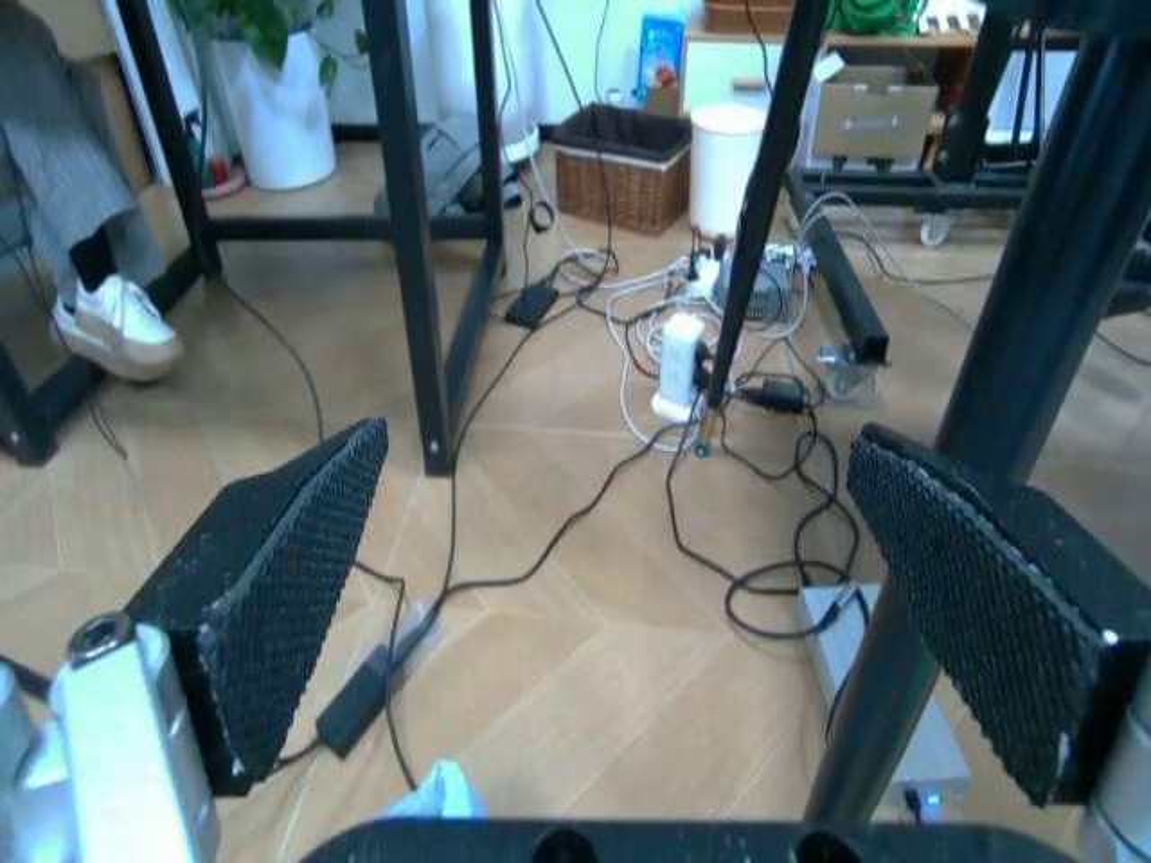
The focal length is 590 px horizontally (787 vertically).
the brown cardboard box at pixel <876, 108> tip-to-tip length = 1.2 ft.
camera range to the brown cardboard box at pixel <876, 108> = 6.3 ft.
